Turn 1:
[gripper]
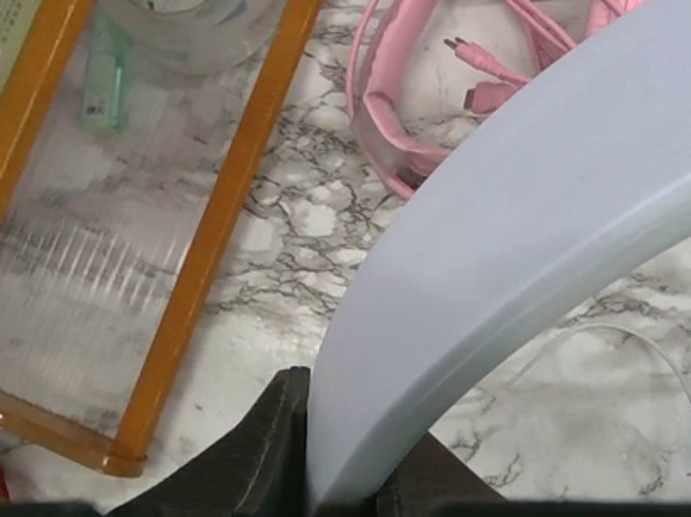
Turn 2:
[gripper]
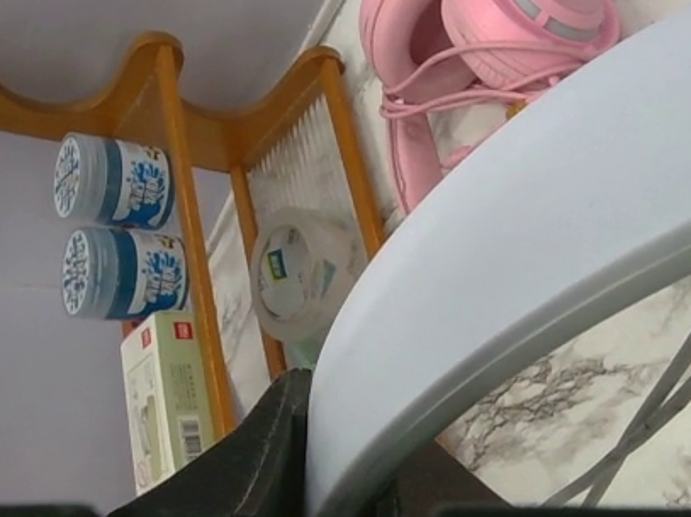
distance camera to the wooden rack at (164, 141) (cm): 54.7
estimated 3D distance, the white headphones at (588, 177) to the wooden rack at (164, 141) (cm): 51.8
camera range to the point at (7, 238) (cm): 69.3
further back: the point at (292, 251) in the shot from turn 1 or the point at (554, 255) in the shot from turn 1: point at (292, 251) in the shot from turn 1
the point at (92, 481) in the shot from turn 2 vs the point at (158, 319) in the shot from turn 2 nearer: point at (158, 319) in the shot from turn 2
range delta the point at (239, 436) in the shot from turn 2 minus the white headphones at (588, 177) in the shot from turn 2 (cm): 3.4
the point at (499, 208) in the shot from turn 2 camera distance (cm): 7.3
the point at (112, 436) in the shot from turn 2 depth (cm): 66.5
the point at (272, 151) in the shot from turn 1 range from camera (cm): 44.5
